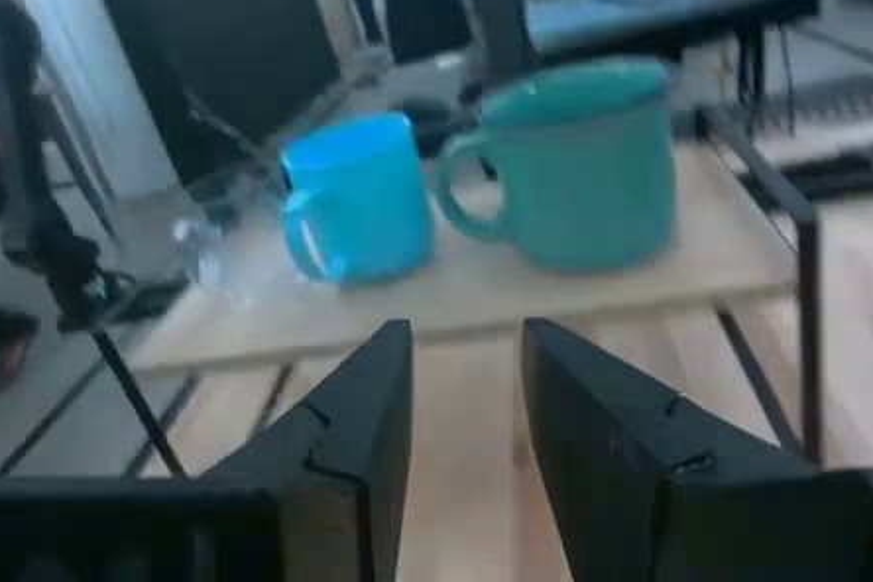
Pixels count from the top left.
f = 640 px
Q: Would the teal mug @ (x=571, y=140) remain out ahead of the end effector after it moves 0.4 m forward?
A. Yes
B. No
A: B
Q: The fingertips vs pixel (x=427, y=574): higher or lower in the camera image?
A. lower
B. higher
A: B
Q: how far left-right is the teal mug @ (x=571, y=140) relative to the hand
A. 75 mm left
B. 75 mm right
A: B
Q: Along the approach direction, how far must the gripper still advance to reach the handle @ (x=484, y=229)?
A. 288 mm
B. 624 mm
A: A
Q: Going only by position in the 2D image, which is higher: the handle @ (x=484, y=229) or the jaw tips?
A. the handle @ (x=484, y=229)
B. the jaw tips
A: A
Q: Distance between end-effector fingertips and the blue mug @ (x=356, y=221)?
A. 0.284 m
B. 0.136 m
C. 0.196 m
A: A
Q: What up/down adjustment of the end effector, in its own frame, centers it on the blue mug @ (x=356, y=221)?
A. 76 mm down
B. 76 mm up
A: A
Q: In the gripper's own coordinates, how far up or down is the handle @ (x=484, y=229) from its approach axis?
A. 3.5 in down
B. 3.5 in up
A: A
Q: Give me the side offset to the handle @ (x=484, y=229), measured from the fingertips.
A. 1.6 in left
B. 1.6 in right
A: B
